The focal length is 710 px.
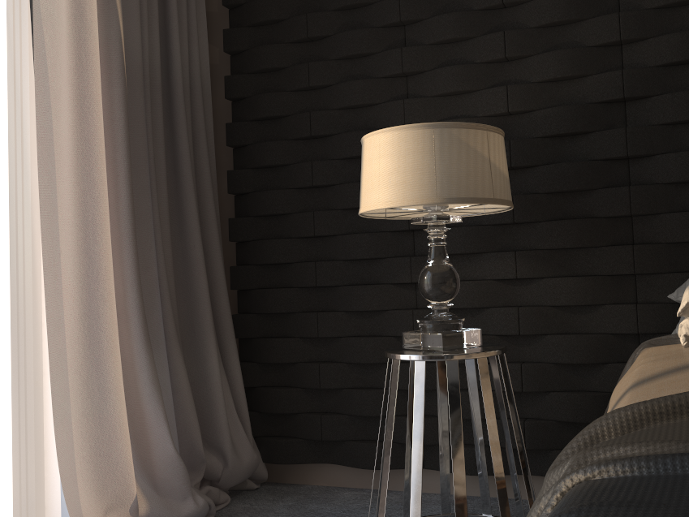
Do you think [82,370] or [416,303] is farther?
[416,303]

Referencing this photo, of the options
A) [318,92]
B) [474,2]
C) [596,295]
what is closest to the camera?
[596,295]

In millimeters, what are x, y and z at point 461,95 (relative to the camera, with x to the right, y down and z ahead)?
(436, -609, 2620)

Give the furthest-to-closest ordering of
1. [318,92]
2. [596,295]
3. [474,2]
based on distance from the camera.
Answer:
[318,92], [474,2], [596,295]

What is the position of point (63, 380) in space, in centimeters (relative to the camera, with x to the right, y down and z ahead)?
(-83, 36, 222)

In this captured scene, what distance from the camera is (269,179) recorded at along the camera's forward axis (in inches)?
117

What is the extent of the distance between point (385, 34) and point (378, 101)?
0.27m

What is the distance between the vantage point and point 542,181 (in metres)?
2.46

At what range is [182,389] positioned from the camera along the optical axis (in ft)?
8.49

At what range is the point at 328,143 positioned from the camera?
286 cm

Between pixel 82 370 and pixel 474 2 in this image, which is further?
pixel 474 2

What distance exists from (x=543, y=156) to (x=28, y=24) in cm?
168

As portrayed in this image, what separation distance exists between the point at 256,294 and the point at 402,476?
0.93m

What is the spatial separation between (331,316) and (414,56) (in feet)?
3.43

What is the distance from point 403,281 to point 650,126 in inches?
40.6

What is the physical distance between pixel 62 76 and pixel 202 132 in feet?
2.54

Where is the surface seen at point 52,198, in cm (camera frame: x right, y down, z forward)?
(-86, -18, 220)

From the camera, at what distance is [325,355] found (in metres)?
2.86

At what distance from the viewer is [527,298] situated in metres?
2.51

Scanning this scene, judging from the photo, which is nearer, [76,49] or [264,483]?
[76,49]

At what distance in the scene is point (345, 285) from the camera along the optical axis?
2805 mm

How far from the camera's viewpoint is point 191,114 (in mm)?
2926

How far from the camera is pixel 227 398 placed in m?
2.80
